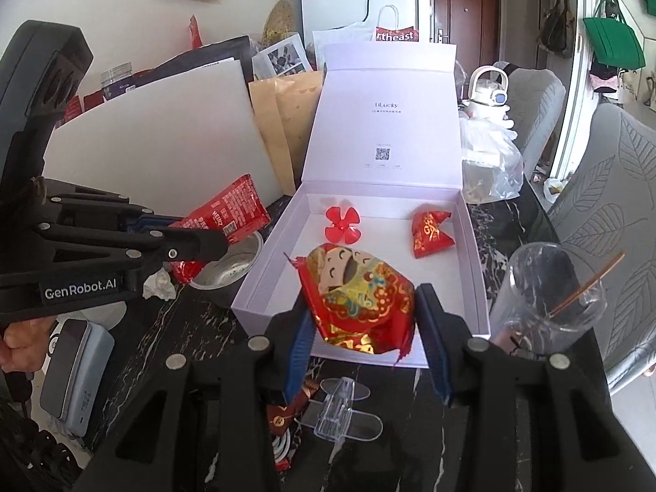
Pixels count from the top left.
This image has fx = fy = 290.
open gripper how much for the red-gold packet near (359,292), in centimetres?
4.1 centimetres
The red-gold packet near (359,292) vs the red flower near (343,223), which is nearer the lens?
the red-gold packet
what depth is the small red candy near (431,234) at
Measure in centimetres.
34.4 centimetres
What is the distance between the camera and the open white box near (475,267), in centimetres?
26.8 centimetres
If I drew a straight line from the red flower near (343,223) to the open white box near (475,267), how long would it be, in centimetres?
17.3 centimetres
